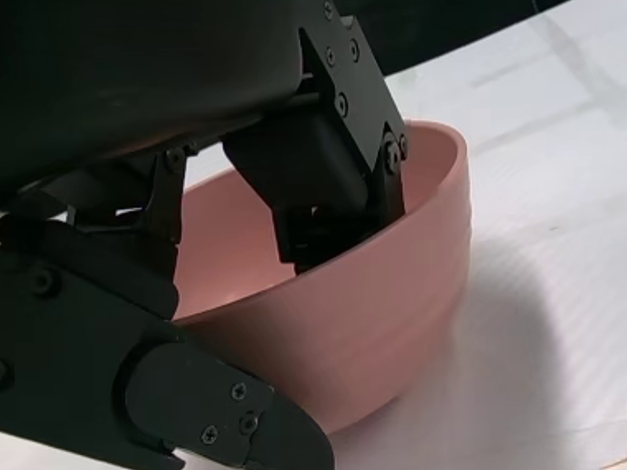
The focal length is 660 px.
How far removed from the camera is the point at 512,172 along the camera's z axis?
10.40 inches

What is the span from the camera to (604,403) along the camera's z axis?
0.487 ft

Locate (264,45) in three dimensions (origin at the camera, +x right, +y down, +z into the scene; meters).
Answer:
(-0.006, -0.023, 0.081)

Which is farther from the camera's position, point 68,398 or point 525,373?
point 525,373

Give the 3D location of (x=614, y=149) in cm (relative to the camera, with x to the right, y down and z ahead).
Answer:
(11.2, -3.2, 24.3)

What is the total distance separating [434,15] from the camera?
2.263 feet

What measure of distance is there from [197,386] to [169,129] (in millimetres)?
50

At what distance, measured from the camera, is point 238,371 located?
0.372 ft

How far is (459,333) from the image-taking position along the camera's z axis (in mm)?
194

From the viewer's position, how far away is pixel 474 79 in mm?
378

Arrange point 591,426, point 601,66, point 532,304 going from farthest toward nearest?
point 601,66 → point 532,304 → point 591,426

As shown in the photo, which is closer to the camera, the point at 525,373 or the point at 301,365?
the point at 301,365

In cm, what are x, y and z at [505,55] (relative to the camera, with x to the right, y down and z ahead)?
(11.3, -10.6, 38.8)

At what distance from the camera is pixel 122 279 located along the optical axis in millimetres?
108

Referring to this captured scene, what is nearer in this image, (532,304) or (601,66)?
(532,304)

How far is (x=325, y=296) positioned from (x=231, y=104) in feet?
0.189

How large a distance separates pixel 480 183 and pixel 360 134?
0.160 meters

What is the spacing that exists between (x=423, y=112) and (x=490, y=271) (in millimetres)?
176

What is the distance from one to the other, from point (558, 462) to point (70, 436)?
0.104m

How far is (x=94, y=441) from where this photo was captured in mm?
93

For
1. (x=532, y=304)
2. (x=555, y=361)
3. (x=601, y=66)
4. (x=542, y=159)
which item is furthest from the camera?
(x=601, y=66)

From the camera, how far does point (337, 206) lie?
0.424 ft

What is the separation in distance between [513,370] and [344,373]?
0.184ft
